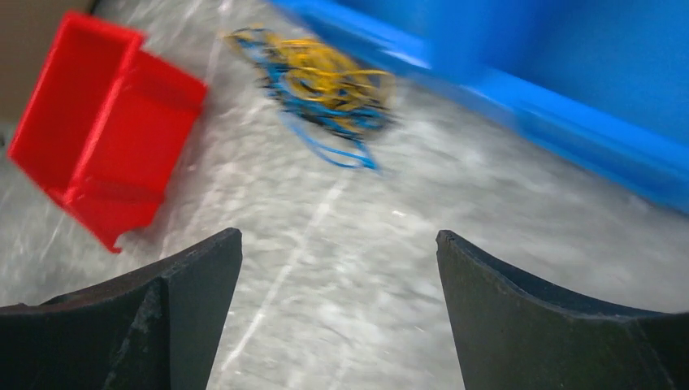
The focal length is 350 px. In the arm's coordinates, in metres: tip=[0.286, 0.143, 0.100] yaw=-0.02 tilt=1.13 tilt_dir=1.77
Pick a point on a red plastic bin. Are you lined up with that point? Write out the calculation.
Red plastic bin: pixel (113, 109)
Where the gripper would land if lowered vertically: (402, 249)
Gap right in the picture ≈ -0.197 m
Gap up in the picture ≈ 0.104 m
Picture right, in the arm's axes = (cos(yaw), sin(yaw)) = (cos(-0.02), sin(-0.02)) = (1.000, -0.020)
Picture up, in the arm's axes = (-sin(yaw), cos(yaw)) = (0.020, 1.000)
Move = gap right · picture right + gap up · picture up = -0.197 · (1.000, -0.020) + 0.104 · (0.020, 1.000) = (-0.195, 0.108) m
Goal = tip + move = (0.286, 0.143) + (-0.195, 0.108) = (0.091, 0.251) m
Length of the move = √((-0.195)² + 0.108²) = 0.223 m
Lined up (within 0.02 m)? 0.223 ≥ 0.02, so no
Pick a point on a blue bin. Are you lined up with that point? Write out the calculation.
Blue bin: pixel (568, 68)
Where the gripper would land if lowered vertically: (402, 249)
Gap right in the picture ≈ 0.105 m
Gap up in the picture ≈ 0.101 m
Picture right, in the arm's axes = (cos(yaw), sin(yaw)) = (cos(-0.02), sin(-0.02)) = (1.000, -0.020)
Picture up, in the arm's axes = (-sin(yaw), cos(yaw)) = (0.020, 1.000)
Move = gap right · picture right + gap up · picture up = 0.105 · (1.000, -0.020) + 0.101 · (0.020, 1.000) = (0.107, 0.099) m
Goal = tip + move = (0.286, 0.143) + (0.107, 0.099) = (0.393, 0.242) m
Length of the move = √(0.107² + 0.099²) = 0.146 m
Lined up (within 0.02 m)? 0.146 ≥ 0.02, so no
